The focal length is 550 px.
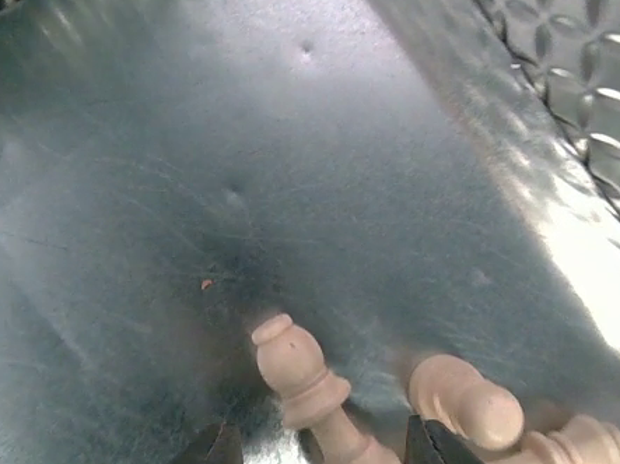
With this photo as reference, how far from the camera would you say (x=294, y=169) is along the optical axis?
12.0 centimetres

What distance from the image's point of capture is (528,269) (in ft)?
0.415

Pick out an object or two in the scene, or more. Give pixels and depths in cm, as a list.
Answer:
- silver tray (219, 123): 11.8 cm

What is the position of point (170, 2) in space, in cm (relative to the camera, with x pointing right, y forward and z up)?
(-3.0, 11.9, 4.9)

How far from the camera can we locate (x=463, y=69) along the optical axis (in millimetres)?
128

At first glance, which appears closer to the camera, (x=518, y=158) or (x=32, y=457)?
(x=32, y=457)

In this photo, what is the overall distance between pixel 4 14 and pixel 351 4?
7.2 cm

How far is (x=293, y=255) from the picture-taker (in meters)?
0.118

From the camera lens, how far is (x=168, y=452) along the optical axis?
4.35 inches

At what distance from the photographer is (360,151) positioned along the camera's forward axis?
4.84 inches

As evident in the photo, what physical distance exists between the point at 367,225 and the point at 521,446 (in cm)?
5.9

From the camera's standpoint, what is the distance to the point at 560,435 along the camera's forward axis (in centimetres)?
11.8

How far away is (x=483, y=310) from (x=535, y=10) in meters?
0.066

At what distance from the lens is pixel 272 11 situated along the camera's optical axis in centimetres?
12.2

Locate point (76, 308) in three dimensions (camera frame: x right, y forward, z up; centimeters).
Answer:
(-4.7, 11.0, -1.5)

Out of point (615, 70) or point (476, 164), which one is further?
point (476, 164)

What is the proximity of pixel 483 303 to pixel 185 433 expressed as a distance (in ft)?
0.234

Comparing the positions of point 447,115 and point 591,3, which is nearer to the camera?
point 591,3
